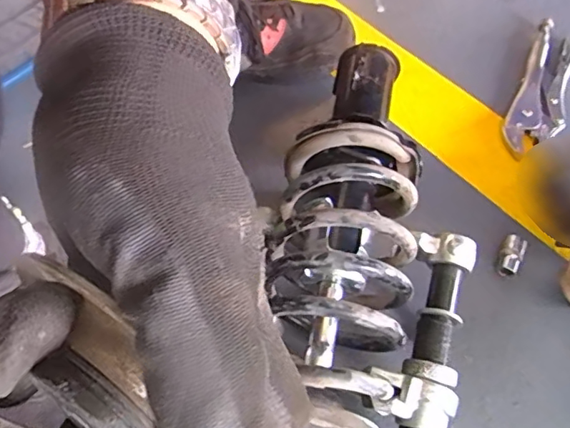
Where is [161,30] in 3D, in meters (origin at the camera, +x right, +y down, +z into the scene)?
(-0.034, -0.051, 0.149)

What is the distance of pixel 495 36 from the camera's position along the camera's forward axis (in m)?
0.741

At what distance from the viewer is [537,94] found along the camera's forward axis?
0.635m

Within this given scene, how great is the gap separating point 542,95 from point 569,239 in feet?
0.712

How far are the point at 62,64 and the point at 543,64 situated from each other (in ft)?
2.130

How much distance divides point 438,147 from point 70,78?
20.50 inches

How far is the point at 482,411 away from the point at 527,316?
0.107 m

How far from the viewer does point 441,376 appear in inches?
15.97

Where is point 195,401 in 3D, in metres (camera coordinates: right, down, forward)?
(-0.018, 0.038, 0.108)

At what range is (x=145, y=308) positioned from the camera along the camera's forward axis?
112 millimetres

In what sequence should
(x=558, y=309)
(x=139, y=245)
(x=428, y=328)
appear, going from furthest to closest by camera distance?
1. (x=558, y=309)
2. (x=428, y=328)
3. (x=139, y=245)

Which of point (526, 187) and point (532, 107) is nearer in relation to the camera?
point (526, 187)

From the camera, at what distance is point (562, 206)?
52.5 centimetres

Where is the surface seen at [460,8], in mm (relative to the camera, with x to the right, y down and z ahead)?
(262, -308, 802)

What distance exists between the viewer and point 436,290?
0.441 meters

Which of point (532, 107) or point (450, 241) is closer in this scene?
point (450, 241)

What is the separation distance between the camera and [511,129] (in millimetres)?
615

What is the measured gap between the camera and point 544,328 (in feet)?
1.648

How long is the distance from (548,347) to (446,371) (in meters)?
0.147

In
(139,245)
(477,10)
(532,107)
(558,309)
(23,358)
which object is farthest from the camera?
(477,10)

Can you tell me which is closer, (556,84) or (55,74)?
(55,74)

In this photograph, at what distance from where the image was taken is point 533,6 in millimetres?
730

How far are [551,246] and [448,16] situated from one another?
16.29 inches
